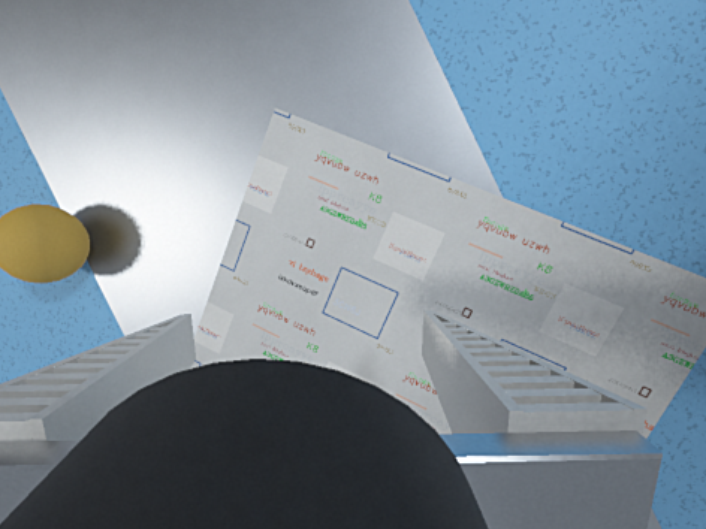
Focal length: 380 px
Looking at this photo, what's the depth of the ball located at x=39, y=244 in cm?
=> About 17.1 cm
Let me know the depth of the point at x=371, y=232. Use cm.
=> About 17.8 cm
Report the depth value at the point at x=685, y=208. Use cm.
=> About 15.6 cm
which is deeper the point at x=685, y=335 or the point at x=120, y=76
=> The point at x=120, y=76
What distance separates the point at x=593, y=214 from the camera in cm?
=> About 16.2 cm
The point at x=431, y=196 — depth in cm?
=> About 17.2 cm
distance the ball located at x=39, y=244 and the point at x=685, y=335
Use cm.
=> About 28.4 cm
